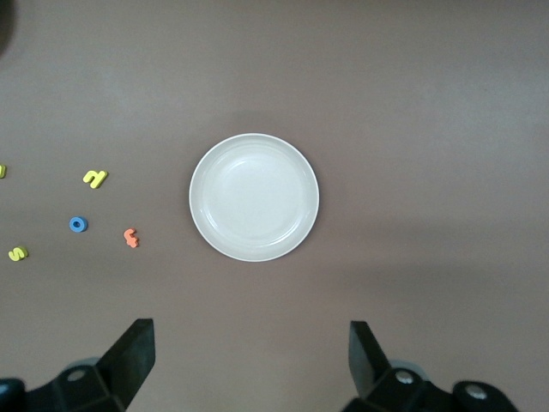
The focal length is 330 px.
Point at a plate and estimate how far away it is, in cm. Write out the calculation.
Position in the image: (254, 186)
Opposite edges: (190, 197), (318, 197)
Apparent span = 318 - 190 = 128 px
True span ≈ 19.8 cm
Depth = focal length · true span / apparent span = 330 · 19.8 / 128 = 51.0 cm
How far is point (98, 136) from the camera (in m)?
0.52
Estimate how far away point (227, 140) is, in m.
0.49
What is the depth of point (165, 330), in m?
0.57
